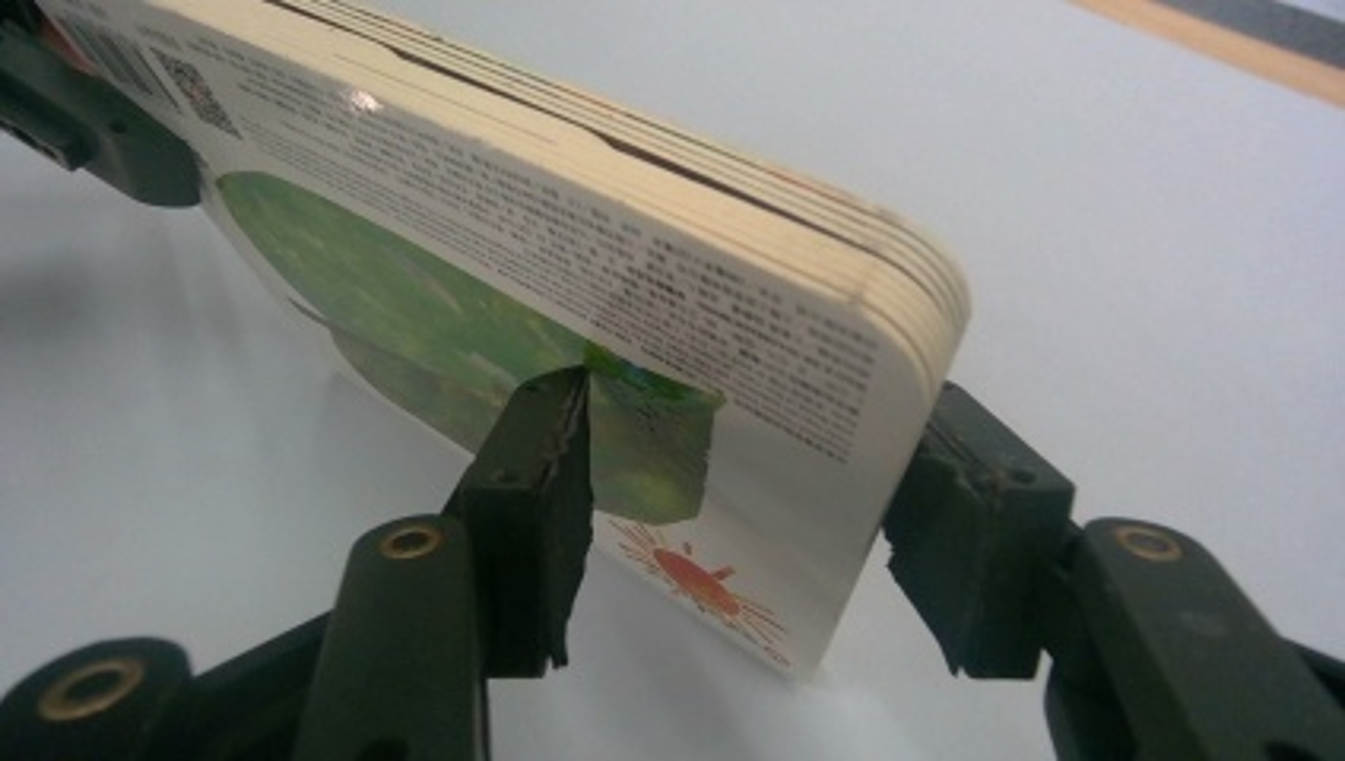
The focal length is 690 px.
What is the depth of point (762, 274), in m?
0.064
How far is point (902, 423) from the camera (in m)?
0.068
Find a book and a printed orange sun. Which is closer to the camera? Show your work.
Book: at (496, 233), depth ~ 8.6 cm
Printed orange sun: at (693, 581), depth ~ 15.7 cm
Depths: 8.6 < 15.7
Answer: book
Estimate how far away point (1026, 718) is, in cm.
15.3
